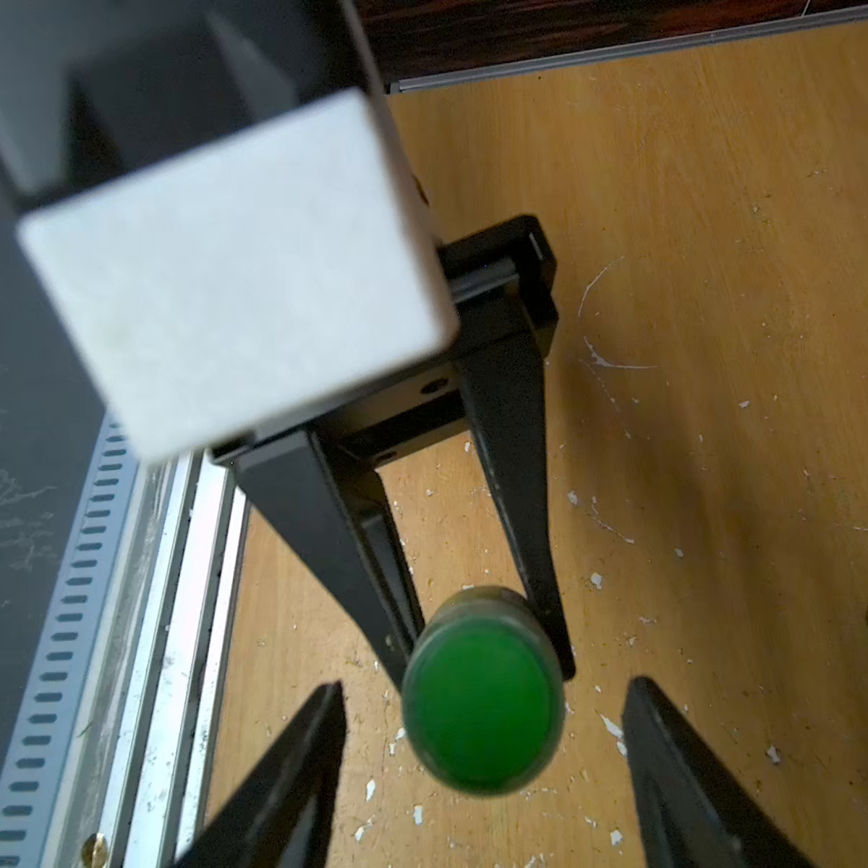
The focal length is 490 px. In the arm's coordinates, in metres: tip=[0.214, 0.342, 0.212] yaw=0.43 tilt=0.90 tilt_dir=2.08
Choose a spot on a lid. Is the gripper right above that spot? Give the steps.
Lid: pixel (482, 709)
Going straight down, the gripper lands at: (473, 707)
Offset right in the picture ≈ 0.002 m
Offset up in the picture ≈ 0.000 m
Picture right, in the arm's axes = (cos(yaw), sin(yaw)) = (cos(0.43), sin(0.43)) = (0.909, 0.417)
Picture up, in the arm's axes = (-sin(yaw), cos(yaw)) = (-0.417, 0.909)
Move = offset right × picture right + offset up × picture up = 0.002 × (0.909, 0.417) + 0.000 × (-0.417, 0.909) = (0.002, 0.001) m
Goal = tip + move = (0.214, 0.342) + (0.002, 0.001) = (0.216, 0.343) m
Distance to move = √(0.002² + 0.001²) = 0.002 m
Lined up (within 0.02 m)? 0.002 < 0.02, so yes
